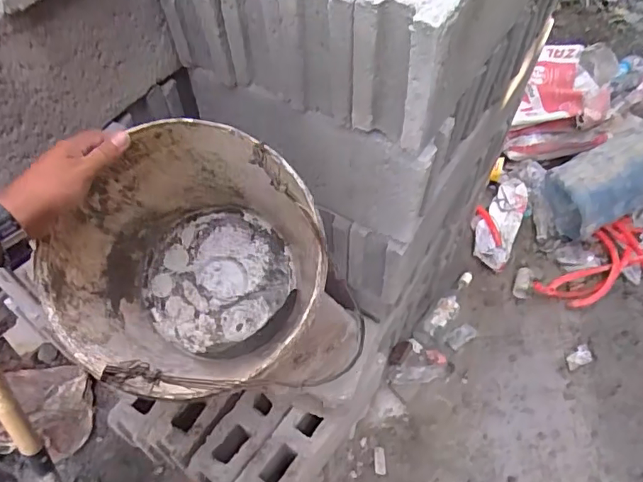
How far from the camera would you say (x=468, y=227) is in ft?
5.409

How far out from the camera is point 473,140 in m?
1.011

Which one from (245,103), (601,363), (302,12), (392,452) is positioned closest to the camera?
(302,12)

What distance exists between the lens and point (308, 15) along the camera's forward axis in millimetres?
592

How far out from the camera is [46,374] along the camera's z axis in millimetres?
1411

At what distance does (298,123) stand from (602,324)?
4.087 feet

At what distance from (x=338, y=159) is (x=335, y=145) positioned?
27 millimetres

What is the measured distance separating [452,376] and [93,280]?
1.089m

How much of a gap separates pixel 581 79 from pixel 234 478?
1702mm

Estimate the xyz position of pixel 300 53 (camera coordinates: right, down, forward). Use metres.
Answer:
(-0.026, -0.234, 0.650)

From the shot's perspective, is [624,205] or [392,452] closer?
[392,452]

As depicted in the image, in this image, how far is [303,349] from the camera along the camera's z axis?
90.2 cm

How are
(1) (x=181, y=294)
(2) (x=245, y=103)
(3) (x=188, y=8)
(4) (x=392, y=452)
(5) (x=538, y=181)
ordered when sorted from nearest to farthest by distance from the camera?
(3) (x=188, y=8)
(2) (x=245, y=103)
(1) (x=181, y=294)
(4) (x=392, y=452)
(5) (x=538, y=181)

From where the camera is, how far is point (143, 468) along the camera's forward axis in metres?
1.358

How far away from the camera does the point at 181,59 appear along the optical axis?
0.767m

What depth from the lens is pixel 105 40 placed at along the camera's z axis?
25.08 inches

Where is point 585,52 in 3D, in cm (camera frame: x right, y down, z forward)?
(93.2, -66.5, 183.9)

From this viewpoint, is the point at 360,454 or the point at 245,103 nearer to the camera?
the point at 245,103

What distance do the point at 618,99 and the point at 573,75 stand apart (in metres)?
0.211

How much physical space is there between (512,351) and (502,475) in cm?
35.6

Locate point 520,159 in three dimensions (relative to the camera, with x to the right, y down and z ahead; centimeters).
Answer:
(68.1, -28.1, 178.5)

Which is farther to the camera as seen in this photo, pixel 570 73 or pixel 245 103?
pixel 570 73

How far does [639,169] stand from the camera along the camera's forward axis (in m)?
1.459
